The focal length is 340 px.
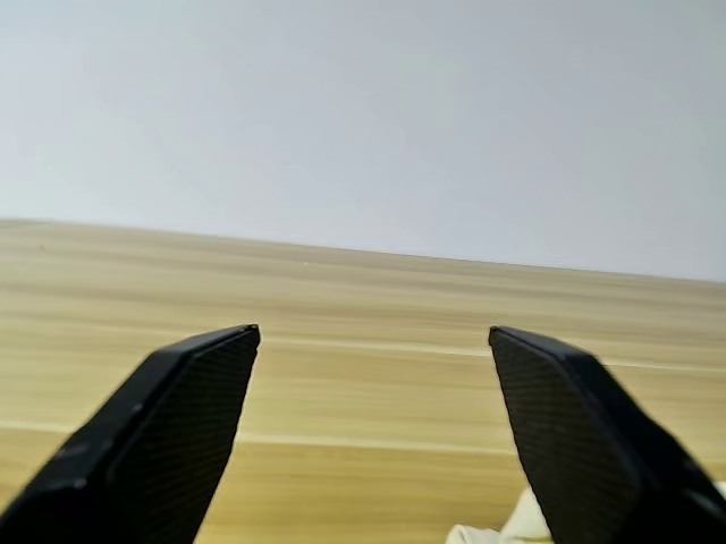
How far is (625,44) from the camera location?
47.2 cm

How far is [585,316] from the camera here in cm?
44.8

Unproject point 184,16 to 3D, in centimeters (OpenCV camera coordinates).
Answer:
(-24.7, -37.4, 45.8)

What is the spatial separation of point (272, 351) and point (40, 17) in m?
0.599

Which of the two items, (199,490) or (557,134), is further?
(557,134)

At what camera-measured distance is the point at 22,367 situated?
9.40 inches

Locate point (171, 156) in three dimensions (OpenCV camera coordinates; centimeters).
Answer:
(-29.7, -20.8, 52.0)

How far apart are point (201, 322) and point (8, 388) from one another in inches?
5.30

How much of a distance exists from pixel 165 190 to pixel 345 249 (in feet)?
0.965

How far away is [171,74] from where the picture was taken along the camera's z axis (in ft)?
1.582

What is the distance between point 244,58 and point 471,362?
49.9cm

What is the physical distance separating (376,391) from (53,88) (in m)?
0.635

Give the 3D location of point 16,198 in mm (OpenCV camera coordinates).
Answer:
(-559, -152, 537)

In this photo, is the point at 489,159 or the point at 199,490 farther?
the point at 489,159

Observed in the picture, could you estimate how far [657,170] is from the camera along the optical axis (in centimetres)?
52.4

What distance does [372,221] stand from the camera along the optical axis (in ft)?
1.797

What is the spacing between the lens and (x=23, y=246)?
463 millimetres

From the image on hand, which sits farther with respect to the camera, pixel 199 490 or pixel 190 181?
pixel 190 181

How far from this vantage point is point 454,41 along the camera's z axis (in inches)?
18.63

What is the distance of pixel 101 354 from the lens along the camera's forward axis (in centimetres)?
26.5

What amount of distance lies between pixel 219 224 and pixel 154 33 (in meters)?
0.264
